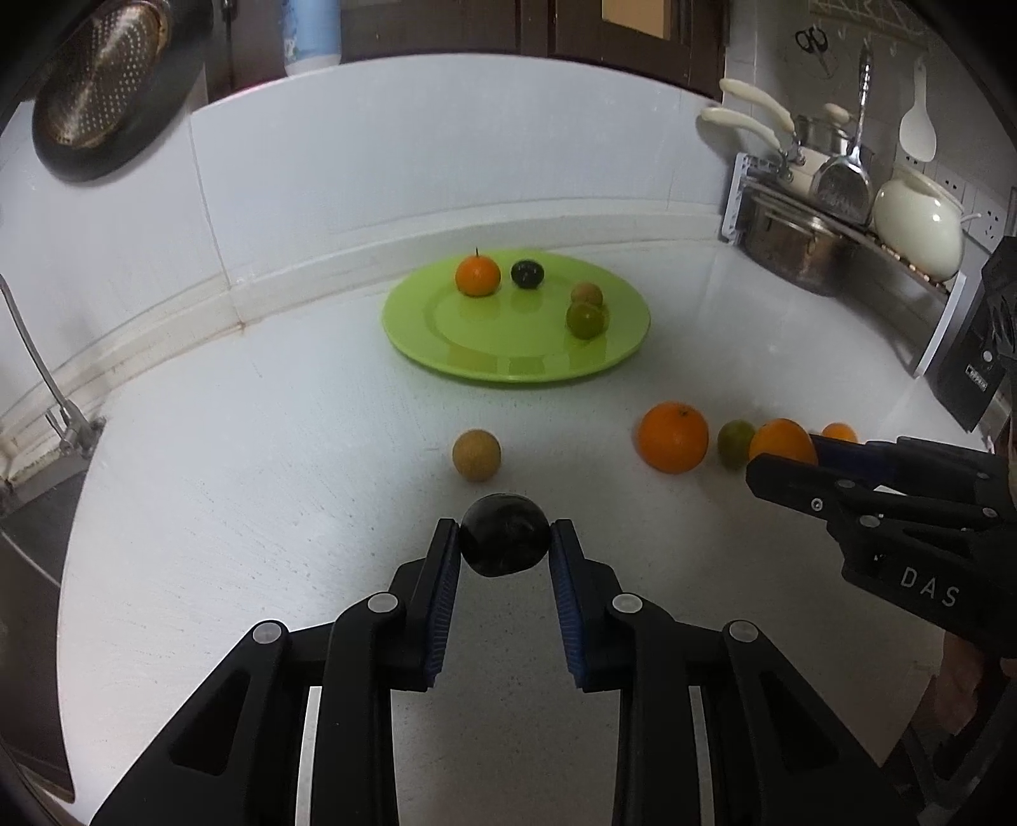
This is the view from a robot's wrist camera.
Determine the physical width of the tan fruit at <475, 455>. Approx. 2.5 cm
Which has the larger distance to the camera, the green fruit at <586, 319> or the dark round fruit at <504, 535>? The green fruit
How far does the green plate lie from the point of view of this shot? Approx. 30.1 cm
